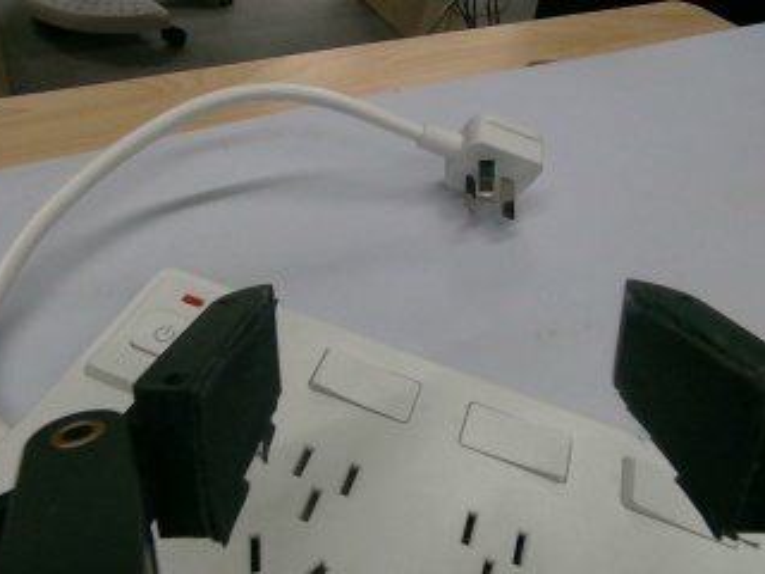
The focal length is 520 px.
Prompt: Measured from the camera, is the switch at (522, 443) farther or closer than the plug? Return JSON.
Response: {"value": "closer"}

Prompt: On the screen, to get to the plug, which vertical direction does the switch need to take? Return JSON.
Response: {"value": "up"}

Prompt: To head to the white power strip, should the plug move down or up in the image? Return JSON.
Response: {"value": "down"}

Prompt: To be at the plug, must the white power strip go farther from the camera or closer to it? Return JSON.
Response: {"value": "farther"}

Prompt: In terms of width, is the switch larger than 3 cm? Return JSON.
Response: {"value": false}

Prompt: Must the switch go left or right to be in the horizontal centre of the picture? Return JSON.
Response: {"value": "left"}

